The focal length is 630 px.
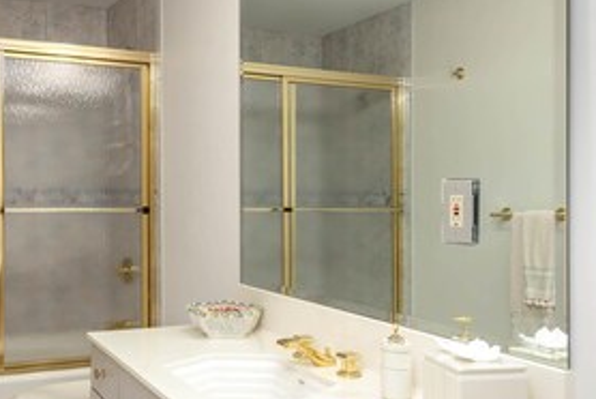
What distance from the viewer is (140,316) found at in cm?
298

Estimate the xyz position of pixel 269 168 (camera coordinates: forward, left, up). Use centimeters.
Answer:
(214, 11, 10)

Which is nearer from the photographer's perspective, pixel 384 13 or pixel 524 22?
pixel 524 22

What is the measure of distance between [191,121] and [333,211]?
37.0 inches

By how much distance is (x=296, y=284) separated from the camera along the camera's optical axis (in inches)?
80.2

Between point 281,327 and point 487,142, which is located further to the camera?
point 281,327

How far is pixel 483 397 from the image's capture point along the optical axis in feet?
4.08

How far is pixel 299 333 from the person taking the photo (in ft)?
6.55

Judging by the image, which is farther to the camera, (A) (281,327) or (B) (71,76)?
(B) (71,76)

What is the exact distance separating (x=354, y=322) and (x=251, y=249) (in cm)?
57

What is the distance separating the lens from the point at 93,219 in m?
2.96

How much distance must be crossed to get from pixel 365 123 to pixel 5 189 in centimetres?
178

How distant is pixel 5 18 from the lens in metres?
3.27

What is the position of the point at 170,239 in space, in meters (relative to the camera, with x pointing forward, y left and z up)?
(2.82, 0.59, -0.18)

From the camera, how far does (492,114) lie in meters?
1.43

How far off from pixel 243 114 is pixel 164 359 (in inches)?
35.4

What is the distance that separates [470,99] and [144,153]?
186cm

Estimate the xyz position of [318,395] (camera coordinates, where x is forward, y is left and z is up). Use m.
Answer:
(1.56, -0.04, -0.48)

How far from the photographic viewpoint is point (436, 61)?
1560 millimetres

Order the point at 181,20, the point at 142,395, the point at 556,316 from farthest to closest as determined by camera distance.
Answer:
1. the point at 181,20
2. the point at 142,395
3. the point at 556,316

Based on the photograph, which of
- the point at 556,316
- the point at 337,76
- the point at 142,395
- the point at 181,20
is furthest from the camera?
the point at 181,20

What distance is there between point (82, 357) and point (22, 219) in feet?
2.38

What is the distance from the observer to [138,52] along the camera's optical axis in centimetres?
298
